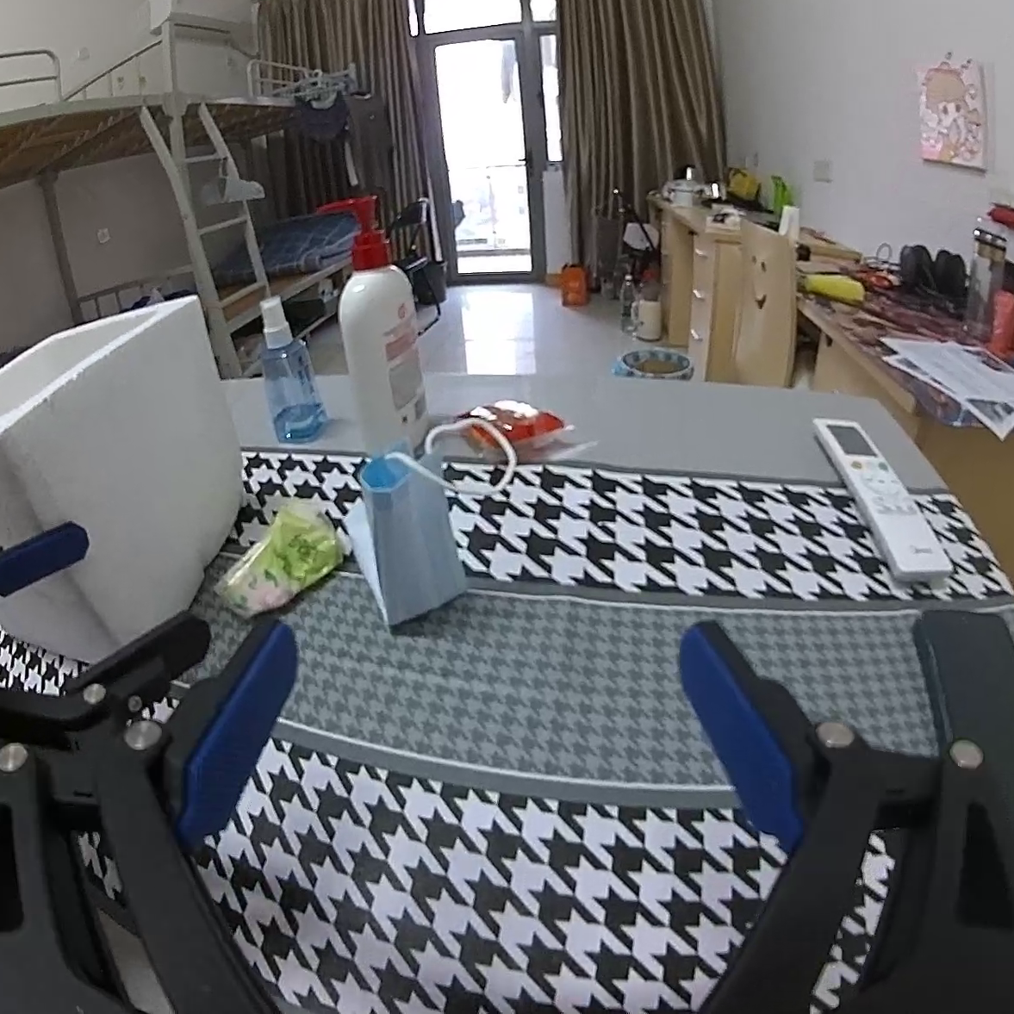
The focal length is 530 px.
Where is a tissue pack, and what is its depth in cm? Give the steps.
Pixel: (284, 554)
Edges: (256, 541), (310, 587)
Size in pixels = √((310 − 256)² + (587 − 541)²) = 71 px
Physical size ≈ 4.1 cm
Depth = focal length × physical size / size in pixels = 530 × 4.1 / 71 = 30.6 cm
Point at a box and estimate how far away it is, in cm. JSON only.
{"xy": [82, 455], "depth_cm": 19.5}
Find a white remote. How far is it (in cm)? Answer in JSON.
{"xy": [880, 498], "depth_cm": 29.2}
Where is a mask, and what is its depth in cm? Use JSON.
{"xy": [411, 541], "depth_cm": 24.2}
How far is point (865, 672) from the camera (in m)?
0.21
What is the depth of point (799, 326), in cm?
86.5
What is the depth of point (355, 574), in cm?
30.8
